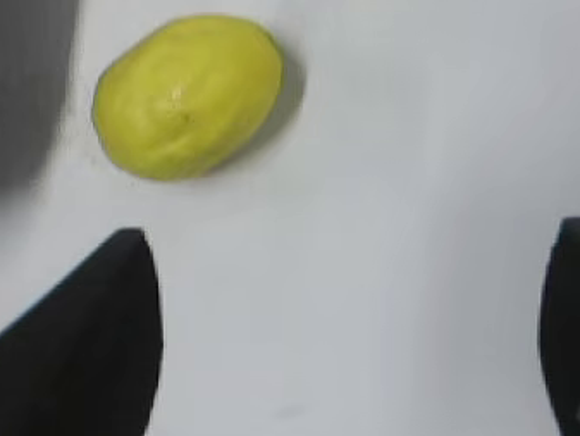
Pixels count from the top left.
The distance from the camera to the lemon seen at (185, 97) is 32.2 cm.
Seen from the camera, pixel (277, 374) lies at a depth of 39.1 cm.
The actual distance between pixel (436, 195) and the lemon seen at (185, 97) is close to 12.6 cm.
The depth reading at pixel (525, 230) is 37.9 cm.
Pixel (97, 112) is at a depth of 33.9 cm.
